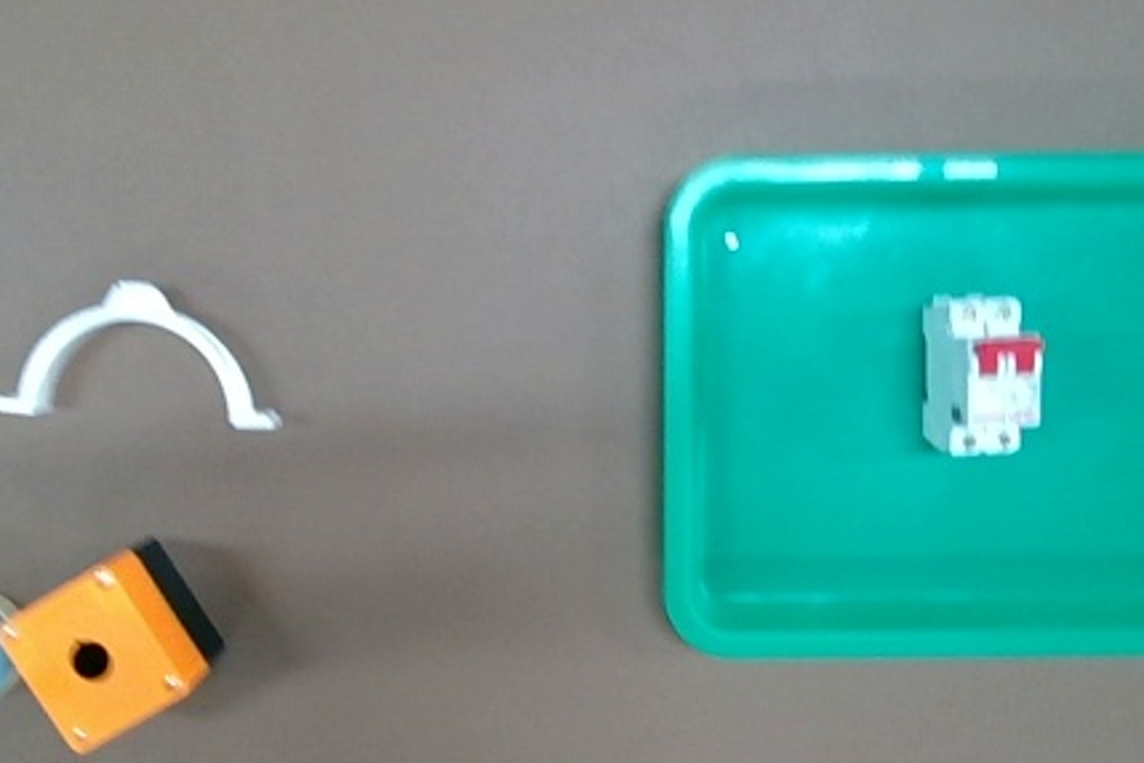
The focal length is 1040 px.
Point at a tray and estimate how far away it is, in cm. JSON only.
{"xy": [825, 534], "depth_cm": 57.2}
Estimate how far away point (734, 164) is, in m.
0.521
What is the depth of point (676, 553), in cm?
54.9
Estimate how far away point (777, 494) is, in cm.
56.9
